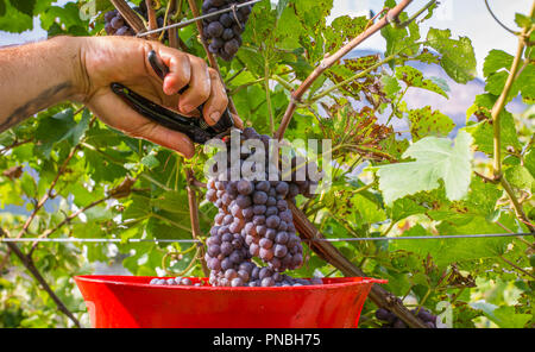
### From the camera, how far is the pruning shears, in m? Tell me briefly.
0.862 meters from the camera.

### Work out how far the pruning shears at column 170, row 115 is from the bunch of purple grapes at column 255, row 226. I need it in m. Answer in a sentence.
They're about 0.155 meters apart.

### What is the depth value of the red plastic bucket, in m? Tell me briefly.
Approximately 0.723 meters.

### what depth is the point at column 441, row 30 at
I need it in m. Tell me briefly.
Roughly 0.881 meters from the viewpoint.

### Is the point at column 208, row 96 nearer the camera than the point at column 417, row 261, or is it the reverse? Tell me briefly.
Should be the point at column 208, row 96.

